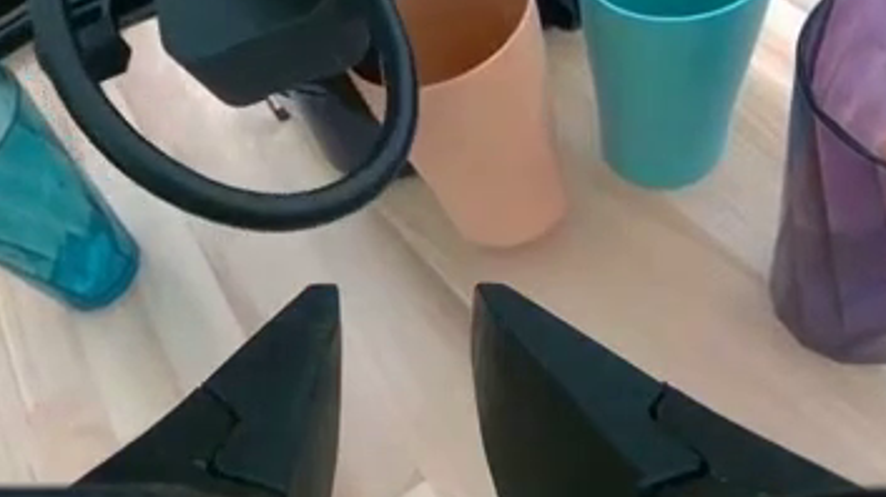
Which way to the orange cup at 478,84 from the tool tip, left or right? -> right
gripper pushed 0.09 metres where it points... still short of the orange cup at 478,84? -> yes
